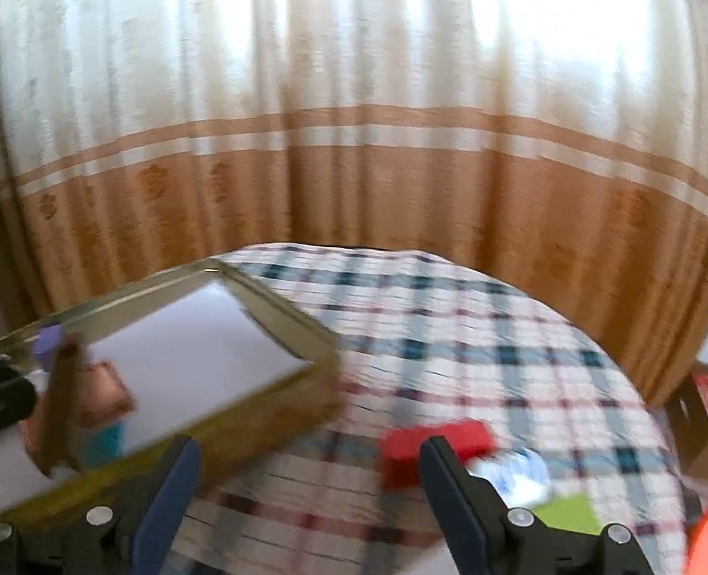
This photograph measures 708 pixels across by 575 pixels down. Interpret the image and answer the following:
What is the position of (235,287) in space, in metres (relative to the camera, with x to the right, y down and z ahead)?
(-0.108, -0.002, 0.332)

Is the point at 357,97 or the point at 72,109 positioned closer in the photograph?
the point at 357,97

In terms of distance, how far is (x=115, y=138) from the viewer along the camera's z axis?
607 millimetres

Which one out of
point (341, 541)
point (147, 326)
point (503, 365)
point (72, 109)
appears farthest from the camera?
point (72, 109)

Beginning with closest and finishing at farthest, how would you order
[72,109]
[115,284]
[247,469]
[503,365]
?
[247,469] < [503,365] < [72,109] < [115,284]

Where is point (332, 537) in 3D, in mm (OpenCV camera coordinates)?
(-8, 127, 159)

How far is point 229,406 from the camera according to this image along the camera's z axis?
6.64 inches

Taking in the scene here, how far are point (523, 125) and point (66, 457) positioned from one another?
0.634 meters

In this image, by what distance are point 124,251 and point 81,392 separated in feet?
2.504

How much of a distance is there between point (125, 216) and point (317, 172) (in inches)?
19.22

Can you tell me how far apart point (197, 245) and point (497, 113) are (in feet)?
2.215

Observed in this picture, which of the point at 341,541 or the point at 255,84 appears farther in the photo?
the point at 255,84

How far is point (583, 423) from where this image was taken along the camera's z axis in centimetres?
21.6

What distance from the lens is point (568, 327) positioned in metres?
0.317

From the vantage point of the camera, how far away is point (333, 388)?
0.225 m

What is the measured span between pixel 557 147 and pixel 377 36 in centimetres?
34.3

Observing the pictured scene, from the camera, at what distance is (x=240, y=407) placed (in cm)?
17.4

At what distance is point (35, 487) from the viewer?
0.468 feet

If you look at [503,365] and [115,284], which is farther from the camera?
[115,284]

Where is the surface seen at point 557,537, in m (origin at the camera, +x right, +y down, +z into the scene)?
(0.049, 0.053, 0.061)

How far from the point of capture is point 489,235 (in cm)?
60.8

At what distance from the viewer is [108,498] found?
127 millimetres

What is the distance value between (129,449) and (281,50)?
2.005 feet
